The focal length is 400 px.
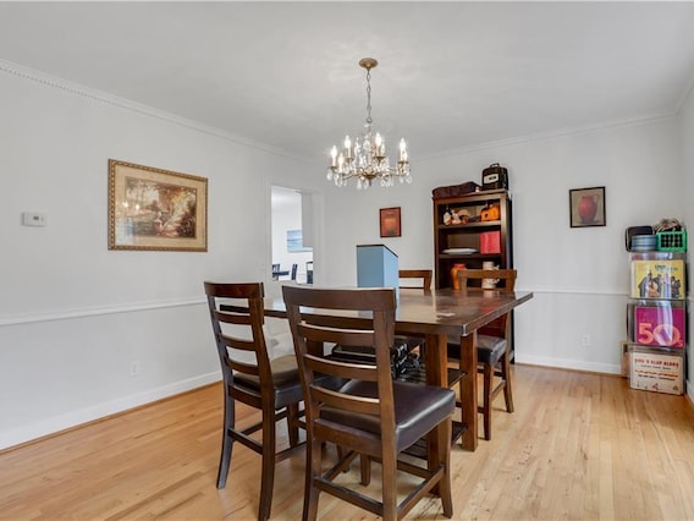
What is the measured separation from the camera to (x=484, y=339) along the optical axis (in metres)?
2.58

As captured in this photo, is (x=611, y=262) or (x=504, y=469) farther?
(x=611, y=262)

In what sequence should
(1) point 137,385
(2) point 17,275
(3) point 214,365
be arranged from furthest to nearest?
(3) point 214,365, (1) point 137,385, (2) point 17,275

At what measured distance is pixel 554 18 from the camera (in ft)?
6.56

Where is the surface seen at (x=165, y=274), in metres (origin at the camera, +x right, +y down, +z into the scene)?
(-1.49, 0.12, 3.34)

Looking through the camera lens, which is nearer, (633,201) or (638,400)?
(638,400)

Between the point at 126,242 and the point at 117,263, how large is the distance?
0.17 metres

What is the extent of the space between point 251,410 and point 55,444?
1.18 metres

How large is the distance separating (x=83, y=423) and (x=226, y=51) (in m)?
2.61

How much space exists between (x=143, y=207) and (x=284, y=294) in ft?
7.61

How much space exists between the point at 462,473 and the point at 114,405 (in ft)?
8.09

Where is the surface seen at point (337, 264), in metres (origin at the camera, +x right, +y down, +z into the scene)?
(-0.11, 0.06, 5.27)

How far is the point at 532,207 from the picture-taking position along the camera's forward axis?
4.00 metres

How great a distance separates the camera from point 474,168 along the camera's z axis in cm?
432

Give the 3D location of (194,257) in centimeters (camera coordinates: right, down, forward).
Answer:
(-133, -3, 355)

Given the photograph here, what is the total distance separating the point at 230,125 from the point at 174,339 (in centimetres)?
193

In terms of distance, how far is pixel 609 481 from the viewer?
1.89 m

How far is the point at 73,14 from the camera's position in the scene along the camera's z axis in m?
2.02

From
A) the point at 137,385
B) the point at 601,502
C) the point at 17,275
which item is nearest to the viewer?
the point at 601,502

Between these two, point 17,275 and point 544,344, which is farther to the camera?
point 544,344

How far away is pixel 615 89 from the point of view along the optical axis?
2868 mm

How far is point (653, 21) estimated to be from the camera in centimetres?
201

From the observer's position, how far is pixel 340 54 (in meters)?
2.35
